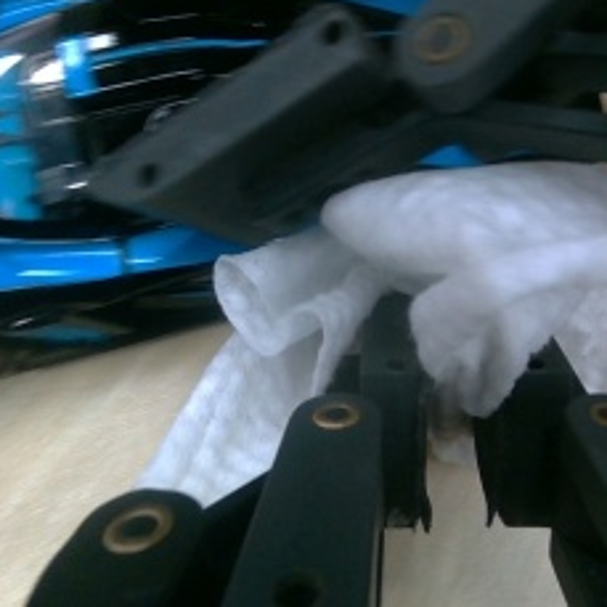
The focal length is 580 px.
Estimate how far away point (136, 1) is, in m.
0.094
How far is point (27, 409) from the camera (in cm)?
9.6
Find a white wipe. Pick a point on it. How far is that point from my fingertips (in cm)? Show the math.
Where the fingertips would meet: at (436, 327), depth ~ 11.4 cm
White wipe: at (528, 255), depth ~ 6.7 cm
Ahead = object depth - fingertip depth = 6.7 - 11.4 = -4.7 cm
Right of the fingertips ~ 0.7 cm
Down from the fingertips ~ -1.1 cm
Straight-line distance = sqrt(ahead**2 + right**2 + down**2) = sqrt((-4.7)**2 + 0.7**2 + (-1.1)**2) = 4.9 cm
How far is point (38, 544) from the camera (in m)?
0.089
